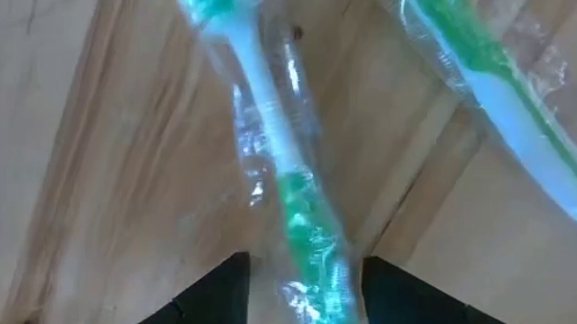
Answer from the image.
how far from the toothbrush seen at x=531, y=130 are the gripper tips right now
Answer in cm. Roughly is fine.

7

